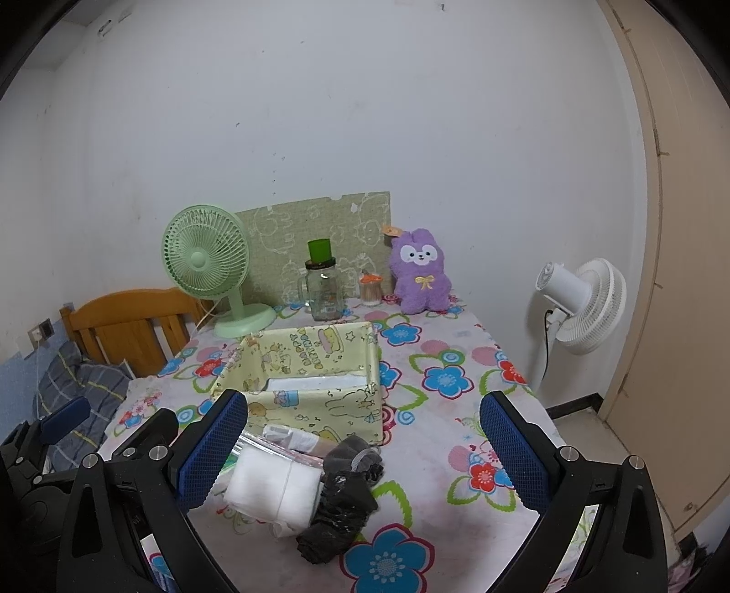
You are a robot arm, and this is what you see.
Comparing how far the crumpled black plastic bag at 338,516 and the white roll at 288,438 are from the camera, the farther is the white roll.
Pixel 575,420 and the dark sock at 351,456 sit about 1.365 meters from each other.
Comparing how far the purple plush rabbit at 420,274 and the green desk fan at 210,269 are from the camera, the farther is the purple plush rabbit.
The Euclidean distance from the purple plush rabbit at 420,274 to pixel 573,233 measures 0.601 meters.
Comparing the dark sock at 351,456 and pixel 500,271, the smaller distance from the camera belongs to the dark sock at 351,456.
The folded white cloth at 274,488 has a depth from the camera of 0.220 meters.
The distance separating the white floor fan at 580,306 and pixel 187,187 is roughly 1.163 meters.
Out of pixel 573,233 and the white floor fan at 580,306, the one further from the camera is pixel 573,233.
